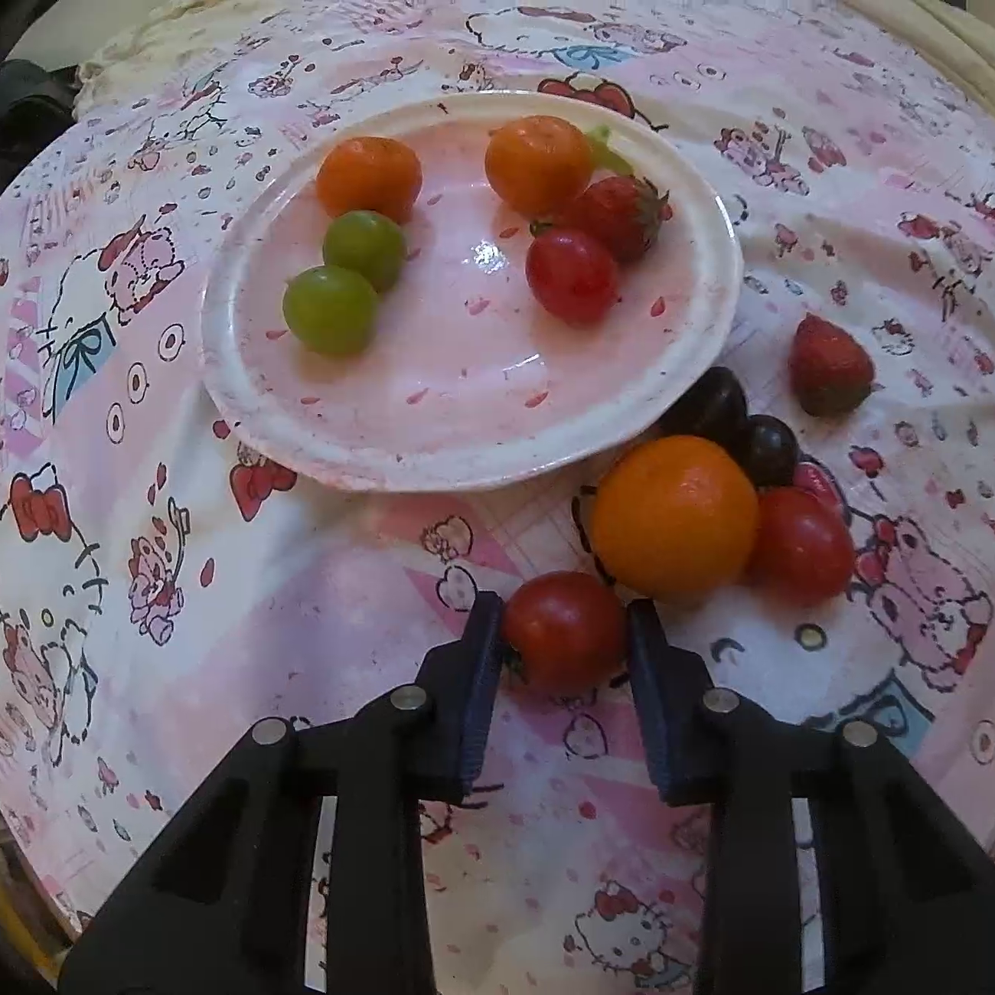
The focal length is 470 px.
Relative to the camera, the cherry tomato sits at a depth of 4.1 inches.
The range from the camera to the strawberry is 5.1 inches.
The estimated depth of the white plate from the camera is 5.2 inches.
The cherry tomato is approximately 1.1 inches in width.
The real-world distance between the cherry tomato seen at (567,633) and the cloth seen at (176,614) is approximately 4.9 inches.
